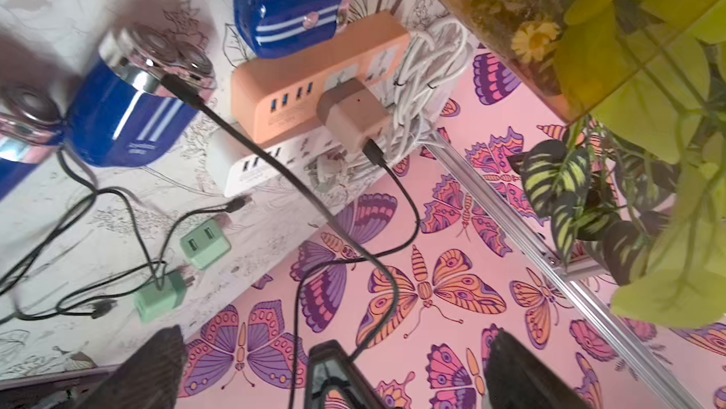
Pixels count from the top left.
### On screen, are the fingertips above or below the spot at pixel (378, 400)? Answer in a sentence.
In the camera image, the fingertips are above the spot at pixel (378, 400).

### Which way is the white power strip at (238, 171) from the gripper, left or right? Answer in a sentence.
The answer is left.

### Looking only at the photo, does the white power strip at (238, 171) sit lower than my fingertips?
No.

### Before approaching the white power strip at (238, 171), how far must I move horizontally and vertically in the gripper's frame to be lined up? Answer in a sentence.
Shift 7.6 cm to the left and 4.5 cm down.

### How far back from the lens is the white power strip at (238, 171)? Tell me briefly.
Depth: 26.9 cm.

